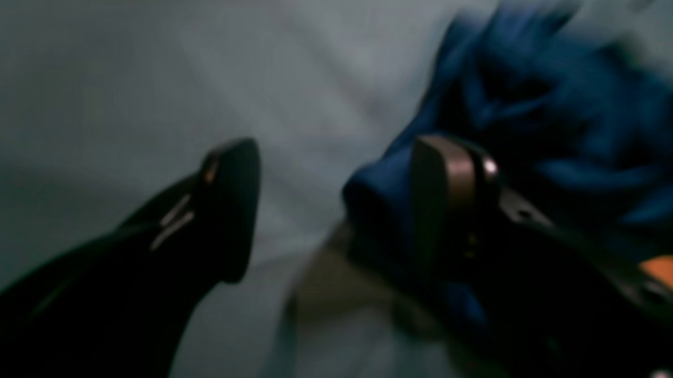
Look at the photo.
Give the 3D distance separating the point at (248, 75) and the point at (226, 1). [inches]
Answer:
1.7 inches
Say how much deeper the point at (370, 312) sits than the point at (147, 167). [inches]
Answer:
1.0 inches
Quick sanity check: the point at (212, 61) more than 3.7 inches out from the camera? Reply YES or NO.
Answer:
YES
What is the depth value of the point at (452, 353)? [inches]
Answer:
8.1 inches
What's the distance to the point at (127, 6) from the camera position? [inches]
Answer:
6.8 inches
i need the depth for the point at (226, 1)
[inches]
Answer:
7.5 inches
I want to know how far the point at (248, 75) is from the camera. [inches]
Answer:
7.5 inches
Give the 3D distance separating the point at (147, 167) and the point at (370, 312). [inches]
Answer:
5.5 inches
